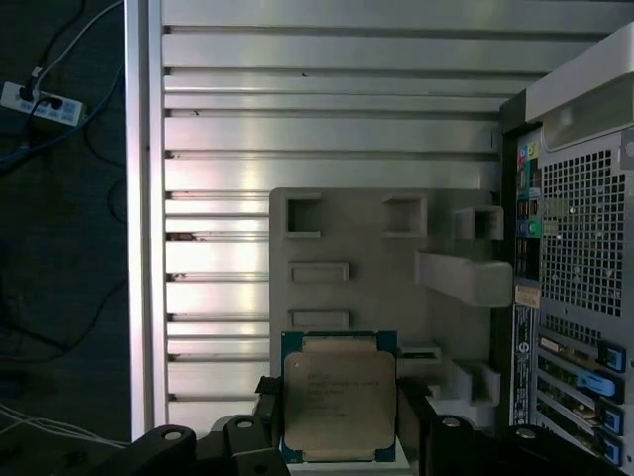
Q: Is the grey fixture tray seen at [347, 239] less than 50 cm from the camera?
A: yes
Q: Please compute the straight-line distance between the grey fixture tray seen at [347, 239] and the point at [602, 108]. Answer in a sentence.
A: My estimate is 21.7 cm.
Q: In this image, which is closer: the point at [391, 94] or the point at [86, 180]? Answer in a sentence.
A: The point at [391, 94] is closer.
